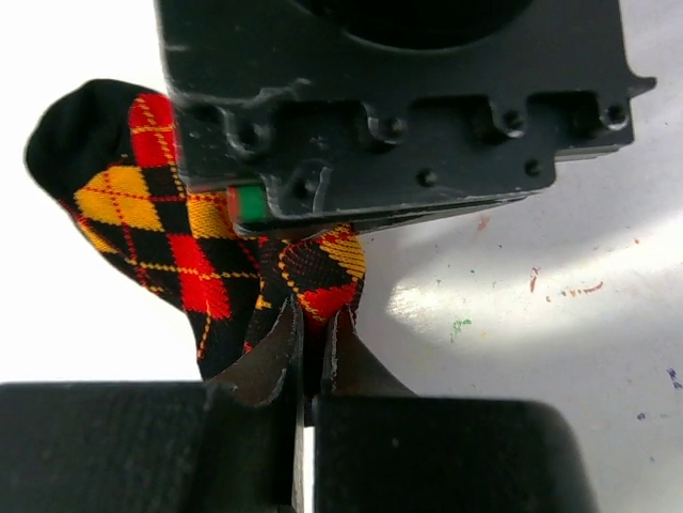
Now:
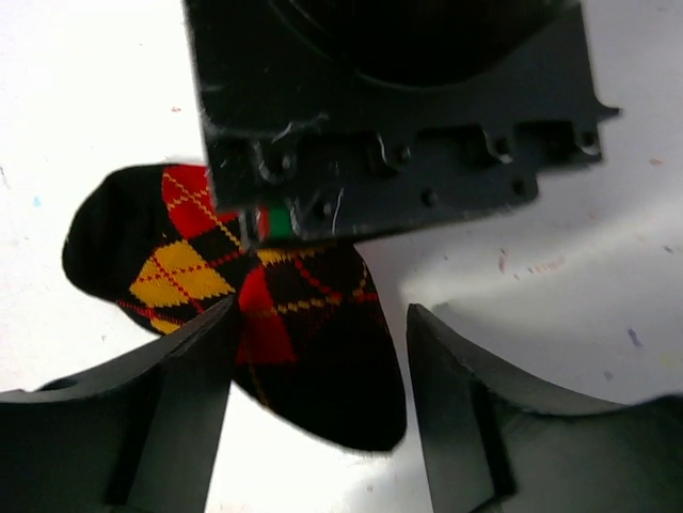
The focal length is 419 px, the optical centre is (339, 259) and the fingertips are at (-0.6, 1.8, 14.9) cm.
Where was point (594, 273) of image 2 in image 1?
[636, 301]
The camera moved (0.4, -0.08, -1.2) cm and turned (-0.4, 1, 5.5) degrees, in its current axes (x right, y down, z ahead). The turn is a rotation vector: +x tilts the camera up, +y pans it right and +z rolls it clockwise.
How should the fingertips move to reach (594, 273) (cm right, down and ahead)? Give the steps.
In image 1: (636, 301)
Lens distortion: small
Without the rotation = (636, 301) rotated by (0.4, -1, -5.5) degrees = (627, 270)
Disparity in x = 627 - 594 = 33 px
Pixels from centre = 627 - 339 = 288 px
Depth = (focal length × move right - pixels from centre × move ahead) / disparity = (419 × 0.4 - 288 × (-1.2)) / 33 = (167.6 - (-345.6)) / 33 = 513.2 / 33 = 15.6 cm
Right of the camera = (x - centre x) × depth / focal length = (594 - 339) × 15.6 / 419 = 9.5 cm
Down from the camera = (y - centre y) × depth / focal length = (273 - 259) × 15.6 / 419 = 0.5 cm
Offset = (right, down, depth) - fingertips = (9.5, 0.5, 15.6) - (-0.6, 1.8, 14.9) = (10.1, -1.3, 0.7) cm
If I closed now, would that point be between the fingertips? no
